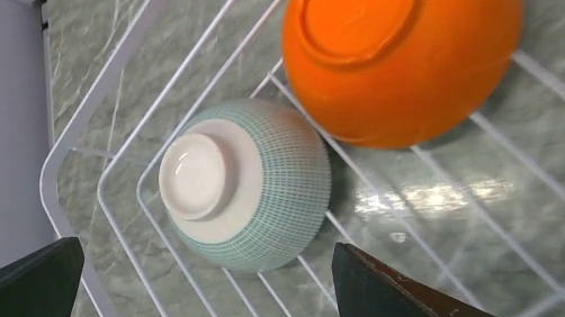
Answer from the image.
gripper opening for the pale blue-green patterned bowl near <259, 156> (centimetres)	9.7
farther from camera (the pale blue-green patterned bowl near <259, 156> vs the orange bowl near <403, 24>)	pale blue-green patterned bowl
